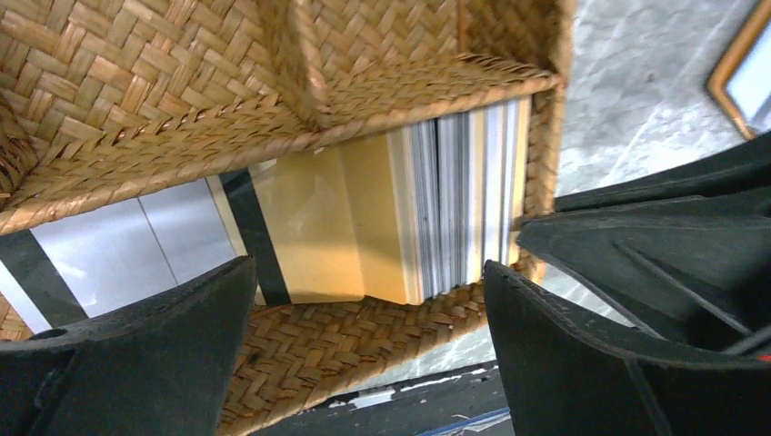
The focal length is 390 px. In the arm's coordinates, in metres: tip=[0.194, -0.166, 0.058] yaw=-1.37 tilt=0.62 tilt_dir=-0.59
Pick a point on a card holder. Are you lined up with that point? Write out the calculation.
Card holder: pixel (310, 219)
Spot straight below the gripper: (349, 243)
Error right in the picture ≈ -0.013 m
Error up in the picture ≈ 0.009 m
Picture right, in the arm's axes = (cos(yaw), sin(yaw)) = (cos(-1.37), sin(-1.37)) = (0.199, -0.980)
Picture up, in the arm's axes = (-sin(yaw), cos(yaw)) = (0.980, 0.199)
Move = error right × picture right + error up × picture up = -0.013 × (0.199, -0.980) + 0.009 × (0.980, 0.199) = (0.006, 0.015) m
Goal = tip + move = (0.194, -0.166) + (0.006, 0.015) = (0.200, -0.151) m
Distance to move = √(0.006² + 0.015²) = 0.016 m
Lined up (within 0.02 m)? 0.016 < 0.02, so yes
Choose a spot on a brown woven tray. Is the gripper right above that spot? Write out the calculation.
Brown woven tray: pixel (182, 154)
Spot straight below the gripper: (349, 243)
Error right in the picture ≈ -0.055 m
Error up in the picture ≈ 0.050 m
Picture right, in the arm's axes = (cos(yaw), sin(yaw)) = (cos(-1.37), sin(-1.37)) = (0.199, -0.980)
Picture up, in the arm's axes = (-sin(yaw), cos(yaw)) = (0.980, 0.199)
Move = error right × picture right + error up × picture up = -0.055 × (0.199, -0.980) + 0.050 × (0.980, 0.199) = (0.038, 0.064) m
Goal = tip + move = (0.194, -0.166) + (0.038, 0.064) = (0.232, -0.102) m
Distance to move = √(0.038² + 0.064²) = 0.074 m
Lined up (within 0.02 m)? 0.074 ≥ 0.02, so no
